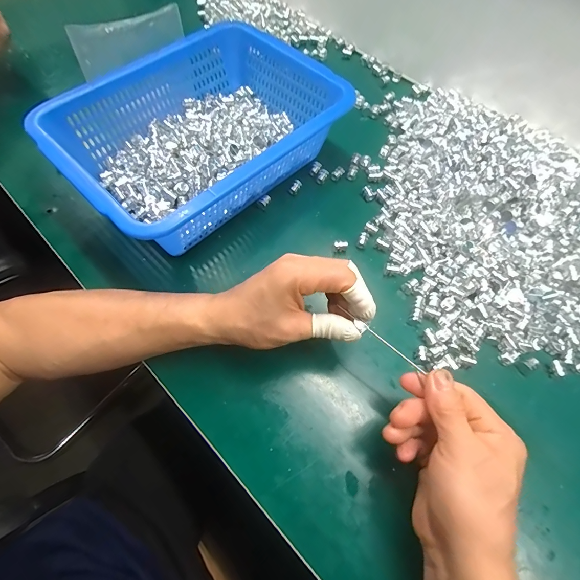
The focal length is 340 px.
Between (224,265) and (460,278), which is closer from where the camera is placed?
(460,278)

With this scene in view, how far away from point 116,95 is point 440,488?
50.1cm

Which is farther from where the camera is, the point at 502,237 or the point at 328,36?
the point at 328,36

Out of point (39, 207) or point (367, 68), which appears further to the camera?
point (367, 68)

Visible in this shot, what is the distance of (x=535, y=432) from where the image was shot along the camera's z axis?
0.320 metres

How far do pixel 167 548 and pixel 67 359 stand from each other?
321 millimetres

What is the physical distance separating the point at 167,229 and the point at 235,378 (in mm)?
151

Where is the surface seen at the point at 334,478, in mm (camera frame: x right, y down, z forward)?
(38, 162, 296)

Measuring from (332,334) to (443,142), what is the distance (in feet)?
1.081

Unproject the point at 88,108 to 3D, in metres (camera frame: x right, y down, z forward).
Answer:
(-0.228, -0.205, 0.389)

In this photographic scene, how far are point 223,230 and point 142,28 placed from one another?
0.242 metres

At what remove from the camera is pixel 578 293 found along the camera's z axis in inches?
13.89

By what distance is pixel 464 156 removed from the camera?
16.85 inches

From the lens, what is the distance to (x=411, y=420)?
0.256 meters

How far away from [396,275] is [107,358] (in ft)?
0.995

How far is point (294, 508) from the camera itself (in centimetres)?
28.5

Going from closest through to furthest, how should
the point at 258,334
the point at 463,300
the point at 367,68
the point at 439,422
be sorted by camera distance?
the point at 439,422
the point at 258,334
the point at 463,300
the point at 367,68

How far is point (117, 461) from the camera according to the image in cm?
45.9

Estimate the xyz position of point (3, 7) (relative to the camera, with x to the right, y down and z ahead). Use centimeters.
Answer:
(-52.0, -51.3, 62.6)

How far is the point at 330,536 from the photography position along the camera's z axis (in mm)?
278

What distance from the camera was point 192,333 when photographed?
11.54 inches

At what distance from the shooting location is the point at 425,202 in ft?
1.376

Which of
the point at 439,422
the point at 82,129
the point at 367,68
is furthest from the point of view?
the point at 367,68
